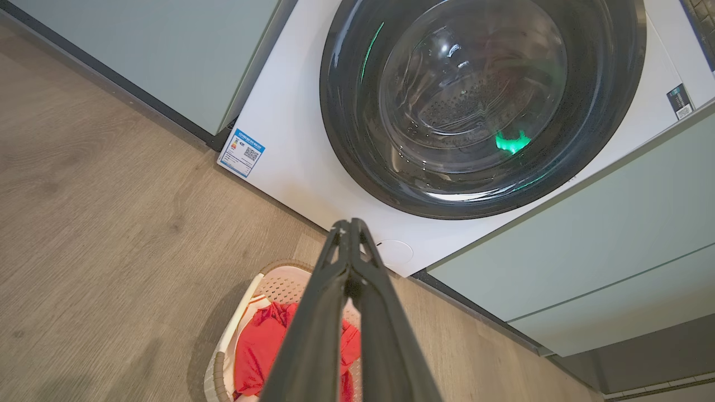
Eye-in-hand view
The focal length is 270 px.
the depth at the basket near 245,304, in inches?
Maybe 13.7 inches.
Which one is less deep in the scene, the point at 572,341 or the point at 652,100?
That would be the point at 652,100.
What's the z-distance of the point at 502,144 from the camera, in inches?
That's 19.8 inches.
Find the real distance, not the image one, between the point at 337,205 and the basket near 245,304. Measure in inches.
That's roughly 13.3 inches.
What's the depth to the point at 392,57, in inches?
I'd estimate 17.1 inches.
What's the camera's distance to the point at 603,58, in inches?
It's roughly 15.1 inches from the lens.
